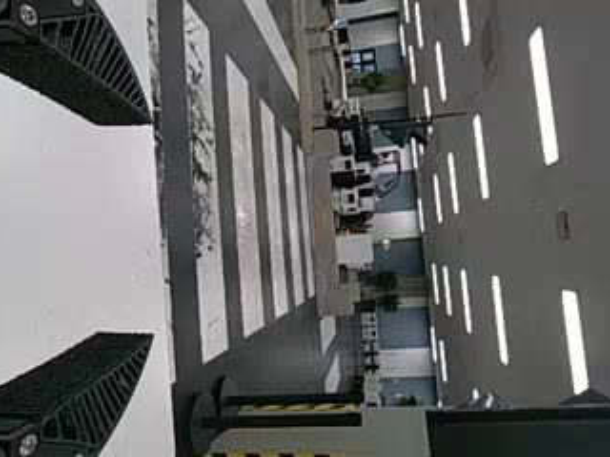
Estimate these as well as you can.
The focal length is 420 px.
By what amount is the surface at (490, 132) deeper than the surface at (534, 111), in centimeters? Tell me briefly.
By about 152 centimetres.
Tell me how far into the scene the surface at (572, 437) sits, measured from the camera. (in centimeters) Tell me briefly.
About 130 centimetres from the camera.
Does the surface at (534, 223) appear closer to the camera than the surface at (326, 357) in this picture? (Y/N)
Y.
